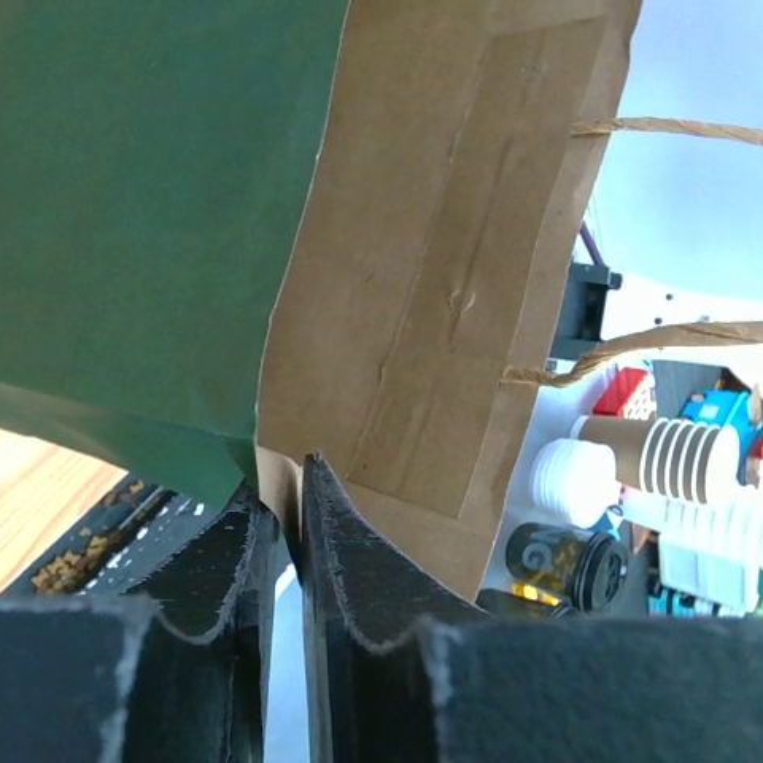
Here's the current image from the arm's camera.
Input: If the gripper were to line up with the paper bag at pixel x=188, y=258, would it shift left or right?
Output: left
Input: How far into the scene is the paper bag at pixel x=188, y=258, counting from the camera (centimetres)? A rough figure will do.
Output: 14
